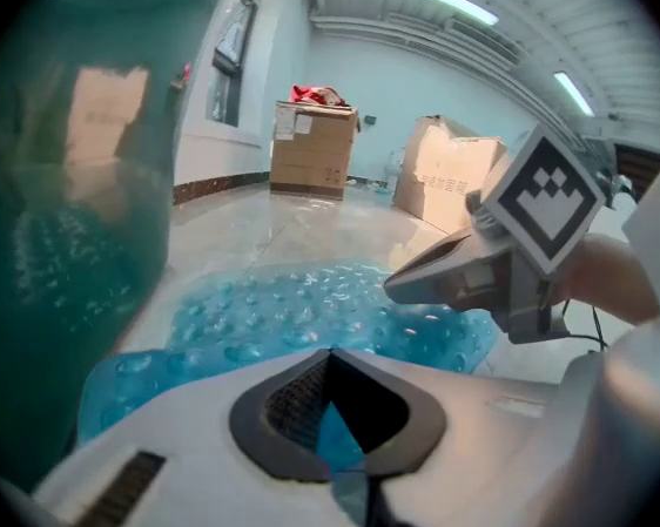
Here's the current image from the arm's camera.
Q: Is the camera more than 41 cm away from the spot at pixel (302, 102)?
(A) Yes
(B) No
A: A
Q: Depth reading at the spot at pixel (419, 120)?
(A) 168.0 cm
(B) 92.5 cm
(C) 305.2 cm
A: B
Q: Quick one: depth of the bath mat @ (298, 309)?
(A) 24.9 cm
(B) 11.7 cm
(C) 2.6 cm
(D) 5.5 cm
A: A
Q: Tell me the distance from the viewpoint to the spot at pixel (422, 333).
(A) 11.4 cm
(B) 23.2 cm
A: B
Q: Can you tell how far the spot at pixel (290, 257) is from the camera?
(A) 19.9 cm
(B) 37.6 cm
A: B
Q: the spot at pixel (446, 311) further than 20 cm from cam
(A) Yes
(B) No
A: A
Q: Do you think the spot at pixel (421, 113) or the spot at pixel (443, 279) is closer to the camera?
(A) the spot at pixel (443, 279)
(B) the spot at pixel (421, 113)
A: A
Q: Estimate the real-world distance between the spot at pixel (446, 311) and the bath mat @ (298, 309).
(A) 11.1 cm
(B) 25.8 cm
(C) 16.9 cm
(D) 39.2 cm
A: B
